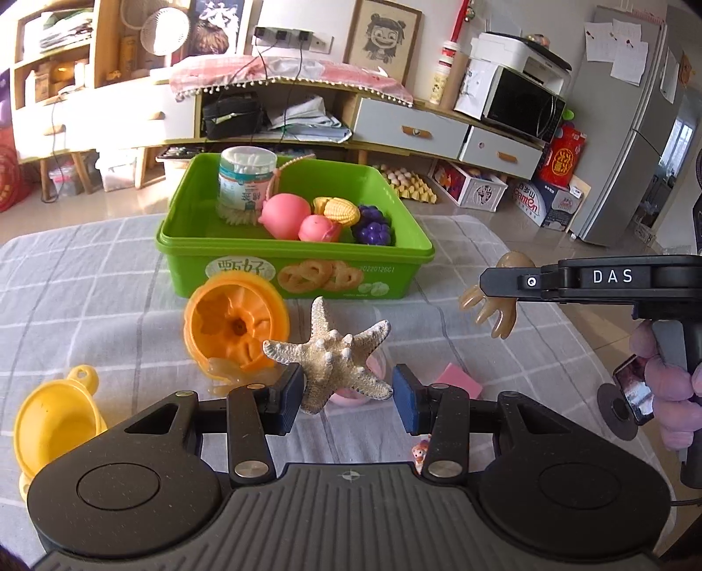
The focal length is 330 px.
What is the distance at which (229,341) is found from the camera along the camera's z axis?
0.802ft

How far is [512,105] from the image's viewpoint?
3.526ft

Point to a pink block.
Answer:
(461, 380)

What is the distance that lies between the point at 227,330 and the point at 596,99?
206.7 centimetres

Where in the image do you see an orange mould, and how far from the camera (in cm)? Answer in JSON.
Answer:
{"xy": [235, 327], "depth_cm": 25.1}

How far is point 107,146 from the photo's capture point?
0.816 meters

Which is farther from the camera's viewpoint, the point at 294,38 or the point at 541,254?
the point at 541,254

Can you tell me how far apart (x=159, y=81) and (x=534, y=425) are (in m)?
1.184

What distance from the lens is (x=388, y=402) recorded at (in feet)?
0.824

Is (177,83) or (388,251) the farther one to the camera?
(177,83)

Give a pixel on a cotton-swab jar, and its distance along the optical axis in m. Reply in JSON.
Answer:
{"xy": [246, 180], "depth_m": 0.331}

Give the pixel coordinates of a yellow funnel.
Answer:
(53, 422)

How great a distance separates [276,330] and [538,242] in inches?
60.30

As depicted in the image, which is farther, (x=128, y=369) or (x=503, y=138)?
(x=503, y=138)

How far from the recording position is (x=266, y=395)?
0.359 ft

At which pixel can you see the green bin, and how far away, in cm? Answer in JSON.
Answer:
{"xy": [303, 268], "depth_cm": 28.2}

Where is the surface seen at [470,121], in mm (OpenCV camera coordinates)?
(492, -717, 1142)

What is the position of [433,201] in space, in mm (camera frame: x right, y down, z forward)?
(358, -409, 1337)

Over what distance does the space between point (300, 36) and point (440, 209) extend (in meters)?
0.927

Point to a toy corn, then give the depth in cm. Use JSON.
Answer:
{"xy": [337, 211], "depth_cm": 35.2}

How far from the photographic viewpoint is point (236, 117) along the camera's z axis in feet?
2.889

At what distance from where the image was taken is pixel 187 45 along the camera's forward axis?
84.6 centimetres

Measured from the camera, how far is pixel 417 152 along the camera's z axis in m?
1.193
